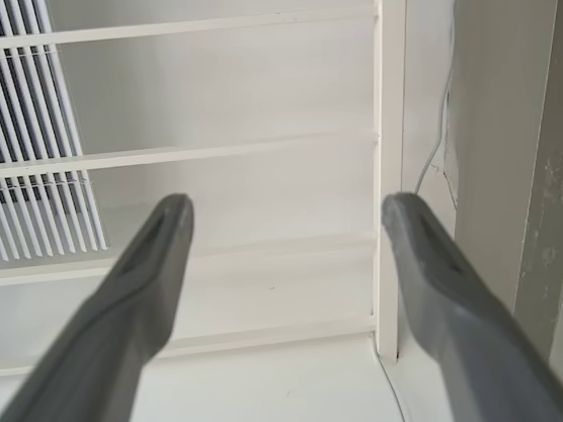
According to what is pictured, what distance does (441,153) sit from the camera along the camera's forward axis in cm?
105.3

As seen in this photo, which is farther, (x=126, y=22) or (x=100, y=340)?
(x=126, y=22)

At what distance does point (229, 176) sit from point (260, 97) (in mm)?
182

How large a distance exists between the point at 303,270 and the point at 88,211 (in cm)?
44.4

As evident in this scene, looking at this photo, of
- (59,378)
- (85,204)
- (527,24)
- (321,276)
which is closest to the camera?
(59,378)

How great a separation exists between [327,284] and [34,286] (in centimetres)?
62.4

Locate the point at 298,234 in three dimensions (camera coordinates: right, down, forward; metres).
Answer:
(0.040, 0.050, 1.129)

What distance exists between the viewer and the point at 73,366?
70mm

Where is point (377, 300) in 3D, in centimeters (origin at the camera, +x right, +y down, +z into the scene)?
(18.2, 16.6, 95.5)

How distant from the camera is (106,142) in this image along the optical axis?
101.5 cm

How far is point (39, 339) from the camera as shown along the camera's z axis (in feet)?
3.381

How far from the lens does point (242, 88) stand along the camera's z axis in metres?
0.991

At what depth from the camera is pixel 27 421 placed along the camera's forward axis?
2.50 inches

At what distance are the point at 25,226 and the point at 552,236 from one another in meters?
0.900

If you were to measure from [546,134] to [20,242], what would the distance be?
2.981 ft

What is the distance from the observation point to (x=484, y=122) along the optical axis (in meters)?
0.818

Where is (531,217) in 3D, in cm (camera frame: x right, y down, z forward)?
(36.1, 0.8, 72.0)

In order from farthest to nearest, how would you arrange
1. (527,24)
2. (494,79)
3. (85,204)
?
(85,204), (494,79), (527,24)

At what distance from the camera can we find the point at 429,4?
928 mm

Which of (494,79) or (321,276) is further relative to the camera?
(321,276)

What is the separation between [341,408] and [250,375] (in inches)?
7.22

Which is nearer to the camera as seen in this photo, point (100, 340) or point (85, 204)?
point (100, 340)

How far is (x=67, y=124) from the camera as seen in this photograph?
0.851 m
